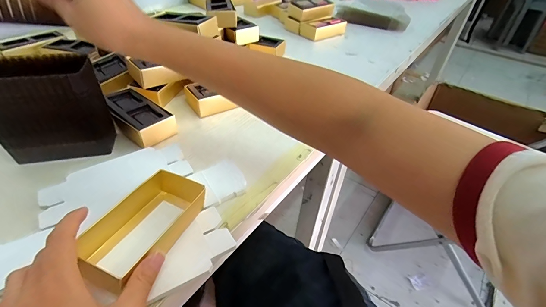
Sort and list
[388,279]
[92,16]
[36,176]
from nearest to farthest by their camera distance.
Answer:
[92,16] → [36,176] → [388,279]

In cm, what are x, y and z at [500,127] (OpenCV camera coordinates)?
(103.0, -11.8, 132.6)

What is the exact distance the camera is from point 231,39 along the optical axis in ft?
1.906

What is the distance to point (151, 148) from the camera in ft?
1.239

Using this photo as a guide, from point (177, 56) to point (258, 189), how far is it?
6.87 inches

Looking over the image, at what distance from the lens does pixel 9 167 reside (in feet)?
1.171

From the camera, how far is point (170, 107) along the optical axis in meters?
0.466

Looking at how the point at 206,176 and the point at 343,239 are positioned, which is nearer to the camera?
the point at 206,176

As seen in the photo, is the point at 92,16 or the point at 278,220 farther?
the point at 278,220

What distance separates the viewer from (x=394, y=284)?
1022 mm

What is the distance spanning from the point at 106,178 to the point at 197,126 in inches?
5.67

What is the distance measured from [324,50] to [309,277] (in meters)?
0.531

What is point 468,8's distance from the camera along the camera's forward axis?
1.710 metres

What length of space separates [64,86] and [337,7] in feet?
2.467

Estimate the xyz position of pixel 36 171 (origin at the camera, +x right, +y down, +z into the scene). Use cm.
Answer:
(-29.0, 2.2, 35.9)

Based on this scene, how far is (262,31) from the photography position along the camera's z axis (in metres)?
0.813

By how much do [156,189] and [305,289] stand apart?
0.245 metres

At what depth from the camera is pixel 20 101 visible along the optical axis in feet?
1.021

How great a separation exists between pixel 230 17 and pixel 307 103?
400mm

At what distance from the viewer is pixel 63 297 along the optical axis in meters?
0.180

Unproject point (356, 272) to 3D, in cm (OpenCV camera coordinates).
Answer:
(30.3, 43.1, 106.1)

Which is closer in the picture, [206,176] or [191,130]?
[206,176]

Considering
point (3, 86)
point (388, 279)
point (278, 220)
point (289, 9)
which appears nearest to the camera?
point (3, 86)
